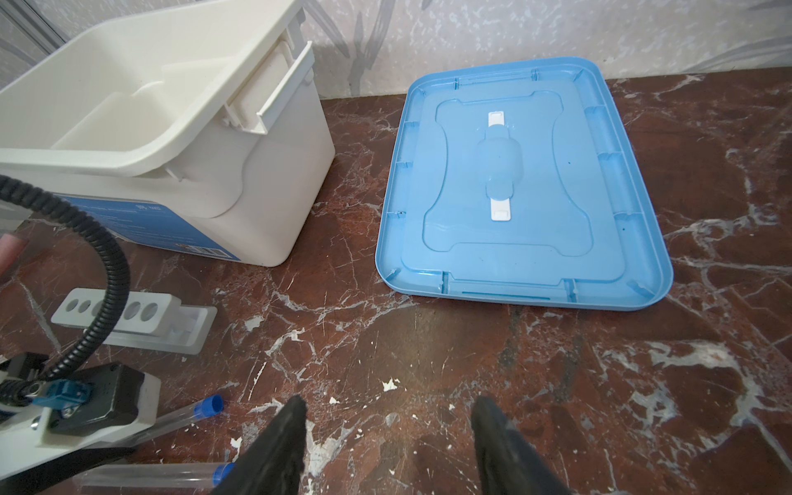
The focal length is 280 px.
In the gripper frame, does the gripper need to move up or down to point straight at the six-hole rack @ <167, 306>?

down

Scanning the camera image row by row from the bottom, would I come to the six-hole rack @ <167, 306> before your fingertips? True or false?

false

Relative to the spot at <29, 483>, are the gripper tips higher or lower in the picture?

higher

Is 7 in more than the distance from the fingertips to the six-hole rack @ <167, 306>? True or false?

false

